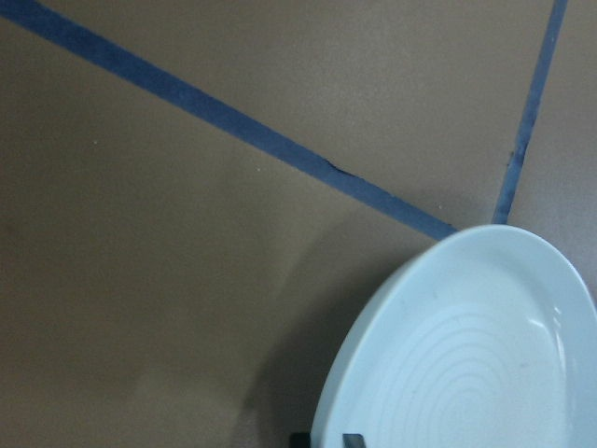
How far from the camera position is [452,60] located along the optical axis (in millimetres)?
211

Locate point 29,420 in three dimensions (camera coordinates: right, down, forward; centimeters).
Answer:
(-8.7, 6.3, 14.0)

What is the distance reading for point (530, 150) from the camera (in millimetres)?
233

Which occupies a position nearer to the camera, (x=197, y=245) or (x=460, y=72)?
(x=197, y=245)

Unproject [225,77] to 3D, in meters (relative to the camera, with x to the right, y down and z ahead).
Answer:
(-0.028, -0.057, 0.166)

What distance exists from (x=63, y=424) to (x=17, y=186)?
0.080 meters

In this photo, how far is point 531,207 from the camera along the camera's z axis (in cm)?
23.4

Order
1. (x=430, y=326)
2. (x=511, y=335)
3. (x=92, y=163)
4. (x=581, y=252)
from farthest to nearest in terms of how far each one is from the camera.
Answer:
1. (x=581, y=252)
2. (x=511, y=335)
3. (x=430, y=326)
4. (x=92, y=163)

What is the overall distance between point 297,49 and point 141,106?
67mm

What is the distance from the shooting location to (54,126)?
5.60 inches

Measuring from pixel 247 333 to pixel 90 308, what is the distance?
0.187 feet

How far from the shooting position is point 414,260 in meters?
0.184

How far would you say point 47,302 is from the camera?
0.142 meters

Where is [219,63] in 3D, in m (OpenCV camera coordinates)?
(-0.030, -0.062, 0.164)

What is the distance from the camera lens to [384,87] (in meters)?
0.195

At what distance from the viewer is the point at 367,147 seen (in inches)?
7.53

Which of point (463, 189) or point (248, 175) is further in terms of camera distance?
point (463, 189)

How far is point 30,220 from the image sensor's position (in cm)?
14.0

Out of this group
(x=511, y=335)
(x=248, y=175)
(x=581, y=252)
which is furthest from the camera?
(x=581, y=252)

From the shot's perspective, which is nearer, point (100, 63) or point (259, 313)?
point (100, 63)

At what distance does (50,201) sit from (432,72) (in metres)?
0.171

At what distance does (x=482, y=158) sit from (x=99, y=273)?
0.183 m
